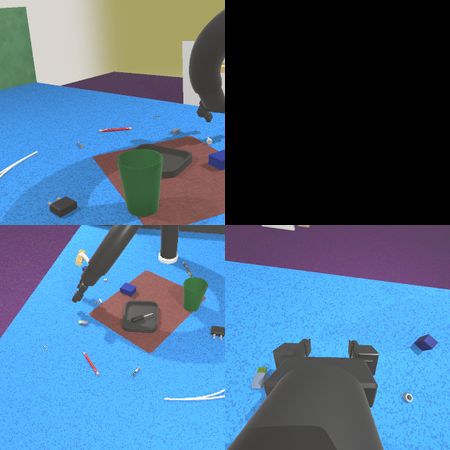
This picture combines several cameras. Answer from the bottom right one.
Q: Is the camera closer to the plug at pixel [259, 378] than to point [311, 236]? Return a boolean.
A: True
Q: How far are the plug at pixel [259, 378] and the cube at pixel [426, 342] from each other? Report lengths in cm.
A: 32.4 cm.
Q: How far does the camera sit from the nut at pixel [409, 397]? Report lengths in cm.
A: 16.9 cm.
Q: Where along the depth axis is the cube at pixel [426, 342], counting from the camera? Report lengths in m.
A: 0.184 m.
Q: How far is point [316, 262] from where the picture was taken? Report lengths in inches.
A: 59.7 in.
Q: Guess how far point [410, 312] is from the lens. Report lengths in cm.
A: 23.4 cm.
